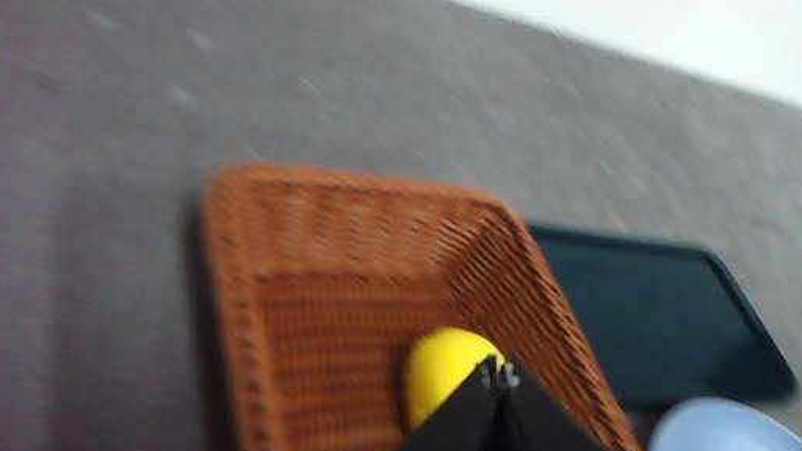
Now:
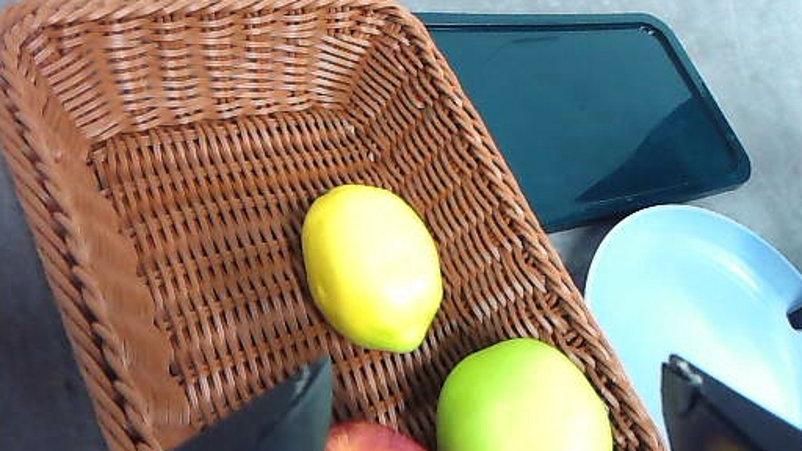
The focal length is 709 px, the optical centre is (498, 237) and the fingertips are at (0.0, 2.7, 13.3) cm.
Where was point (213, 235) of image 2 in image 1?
[334, 362]
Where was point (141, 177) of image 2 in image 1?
[287, 307]
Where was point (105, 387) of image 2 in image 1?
[256, 444]
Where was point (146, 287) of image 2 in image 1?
[278, 392]
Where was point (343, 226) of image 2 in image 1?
[449, 357]
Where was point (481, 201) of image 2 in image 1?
[559, 363]
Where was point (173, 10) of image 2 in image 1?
[339, 184]
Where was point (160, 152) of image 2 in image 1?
[304, 291]
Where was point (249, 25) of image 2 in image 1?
[390, 204]
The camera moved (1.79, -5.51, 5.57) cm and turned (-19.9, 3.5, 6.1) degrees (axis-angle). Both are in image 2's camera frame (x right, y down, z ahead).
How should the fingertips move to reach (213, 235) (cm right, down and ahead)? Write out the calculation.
Match in image 1: (334, 362)
Lens distortion: small
Corrected for the turn = (334, 362) rotated by (19.9, -3.5, -6.1) degrees = (289, 133)
Shift in y = 133 − 235 = -102 px
Pixels from centre = 133 − 237 = -104 px
Depth = (focal length × move down − pixels from centre × move ahead) ÷ shift = (709 × (-5.51) − (-104) × 5.57) ÷ (-102) = (-3906.59 − (-579.28)) ÷ (-102) = -3327.31 ÷ (-102) = 32.6 cm
Right of the camera = (x − centre x) × depth ÷ focal length = (213 − 498) × 32.6 ÷ 709 = -13.1 cm
Down from the camera = (y − centre y) × depth ÷ focal length = (235 − 237) × 32.6 ÷ 709 = -0.1 cm
From the fingertips = (right, down, depth) − fingertips = (-13.1, -0.1, 32.6) − (0.0, 2.7, 13.3) = (-13.1, -2.8, 19.3) cm
Between the fingers? no
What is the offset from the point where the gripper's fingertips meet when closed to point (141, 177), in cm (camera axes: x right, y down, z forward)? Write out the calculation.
Match in image 1: (287, 307)
Lens distortion: small
Corrected for the turn = (287, 307) rotated by (19.9, -3.5, -6.1) degrees = (229, 82)
Shift in y = 82 − 177 = -95 px
Pixels from centre = 82 − 237 = -155 px
Depth = (focal length × move down − pixels from centre × move ahead) ÷ shift = (709 × (-5.51) − (-155) × 5.57) ÷ (-95) = (-3906.59 − (-863.35)) ÷ (-95) = -3043.24 ÷ (-95) = 32.0 cm
Right of the camera ≈ -16.0 cm
Down from the camera ≈ -2.7 cm
From the fingertips = (right, down, depth) − fingertips = (-16.0, -2.7, 32.0) − (0.0, 2.7, 13.3) = (-16.0, -5.4, 18.7) cm
Between the fingers? no
